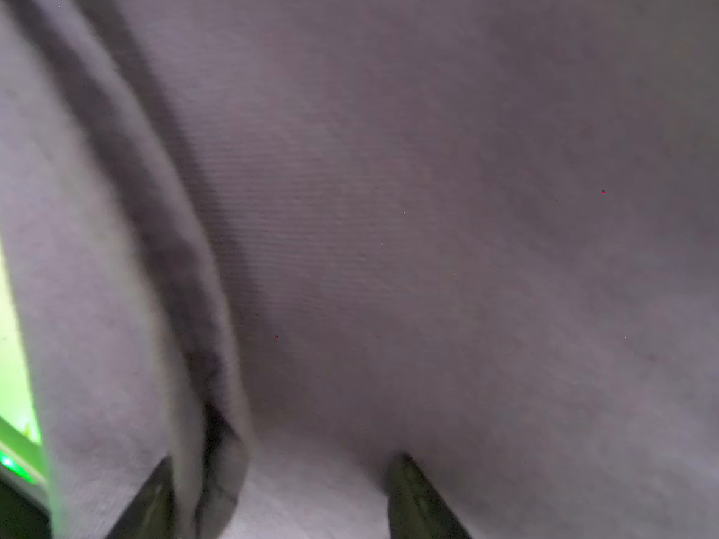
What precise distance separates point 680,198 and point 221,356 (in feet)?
0.301

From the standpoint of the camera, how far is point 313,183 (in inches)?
3.11

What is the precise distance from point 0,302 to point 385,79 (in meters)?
0.106

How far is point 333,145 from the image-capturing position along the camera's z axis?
77 millimetres

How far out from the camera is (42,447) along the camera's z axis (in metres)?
0.096

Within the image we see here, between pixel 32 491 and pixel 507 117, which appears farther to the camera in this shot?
pixel 32 491

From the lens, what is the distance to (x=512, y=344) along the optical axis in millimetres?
91

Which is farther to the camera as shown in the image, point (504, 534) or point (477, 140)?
point (504, 534)

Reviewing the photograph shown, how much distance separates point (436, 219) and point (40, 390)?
102 millimetres

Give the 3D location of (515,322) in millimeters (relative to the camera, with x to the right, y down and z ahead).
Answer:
(30, 9, 90)

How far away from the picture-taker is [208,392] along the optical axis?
9.5 centimetres

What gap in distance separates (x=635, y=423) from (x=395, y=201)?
0.065m

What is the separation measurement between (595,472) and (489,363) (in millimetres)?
33

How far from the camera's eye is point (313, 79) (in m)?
0.072

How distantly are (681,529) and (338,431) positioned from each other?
7.4cm

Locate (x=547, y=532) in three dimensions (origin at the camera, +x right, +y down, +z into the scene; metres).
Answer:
(0.041, 0.055, 0.107)

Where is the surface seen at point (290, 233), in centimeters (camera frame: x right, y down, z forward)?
(-1.5, -0.7, 8.2)

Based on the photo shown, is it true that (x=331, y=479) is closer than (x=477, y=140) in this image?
No

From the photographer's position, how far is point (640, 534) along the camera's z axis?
0.106 metres

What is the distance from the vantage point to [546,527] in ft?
0.349

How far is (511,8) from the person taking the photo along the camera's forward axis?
0.071 m
